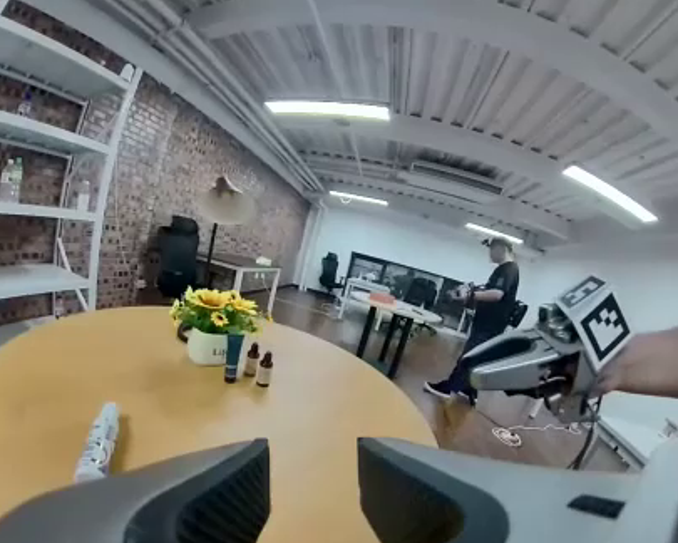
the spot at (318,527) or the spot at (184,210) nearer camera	spot at (318,527)
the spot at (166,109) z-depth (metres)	2.05
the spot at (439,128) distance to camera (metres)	2.87
